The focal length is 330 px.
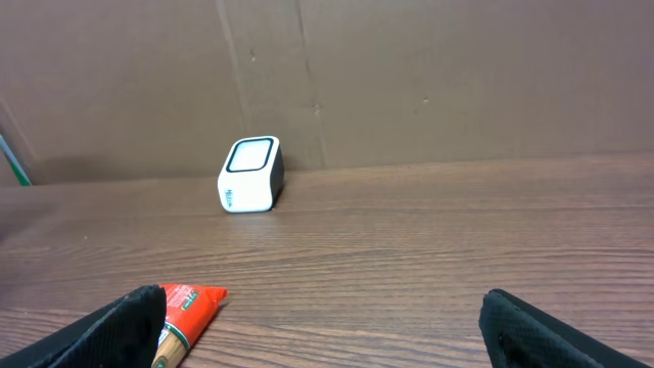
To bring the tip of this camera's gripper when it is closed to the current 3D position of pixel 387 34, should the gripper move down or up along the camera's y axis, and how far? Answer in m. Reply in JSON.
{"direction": "up", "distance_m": 0.271}

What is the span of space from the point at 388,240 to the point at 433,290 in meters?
0.097

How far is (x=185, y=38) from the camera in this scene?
1.994ft

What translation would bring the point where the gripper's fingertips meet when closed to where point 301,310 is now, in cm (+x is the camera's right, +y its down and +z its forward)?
(-2.2, 9.5, 24.1)

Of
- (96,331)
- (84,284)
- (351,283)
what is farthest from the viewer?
(84,284)

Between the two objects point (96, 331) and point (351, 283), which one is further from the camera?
point (351, 283)

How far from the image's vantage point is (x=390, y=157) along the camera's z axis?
0.616 m

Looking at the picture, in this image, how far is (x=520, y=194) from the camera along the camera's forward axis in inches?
18.24

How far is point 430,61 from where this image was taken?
1.734 feet

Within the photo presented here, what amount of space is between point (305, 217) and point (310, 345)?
222mm

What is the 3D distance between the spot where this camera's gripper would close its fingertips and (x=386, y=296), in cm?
26.1

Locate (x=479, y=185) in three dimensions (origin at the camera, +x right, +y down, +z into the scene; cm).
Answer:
(23.8, 0.4, 50.4)

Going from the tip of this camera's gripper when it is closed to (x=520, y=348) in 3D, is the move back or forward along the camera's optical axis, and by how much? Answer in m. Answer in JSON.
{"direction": "back", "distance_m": 0.018}

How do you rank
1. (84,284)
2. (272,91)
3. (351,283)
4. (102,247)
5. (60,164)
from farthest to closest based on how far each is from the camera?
(60,164), (272,91), (102,247), (84,284), (351,283)

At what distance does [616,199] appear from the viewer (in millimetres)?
419

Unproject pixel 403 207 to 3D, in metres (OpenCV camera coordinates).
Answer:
(0.115, 0.035, 0.483)

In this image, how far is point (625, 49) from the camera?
464 millimetres

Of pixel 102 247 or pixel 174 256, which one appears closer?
pixel 174 256

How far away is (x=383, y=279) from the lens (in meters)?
0.357

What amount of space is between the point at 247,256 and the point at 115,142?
53.4 cm

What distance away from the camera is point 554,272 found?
32.8 centimetres

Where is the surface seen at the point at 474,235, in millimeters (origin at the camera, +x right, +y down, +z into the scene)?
(182, 64, 400)

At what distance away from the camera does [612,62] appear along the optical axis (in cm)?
47.4

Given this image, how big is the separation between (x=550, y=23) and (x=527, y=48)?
0.040 metres

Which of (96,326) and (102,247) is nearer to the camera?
(96,326)

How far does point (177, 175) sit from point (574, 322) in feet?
2.426

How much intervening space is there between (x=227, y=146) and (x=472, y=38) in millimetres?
489
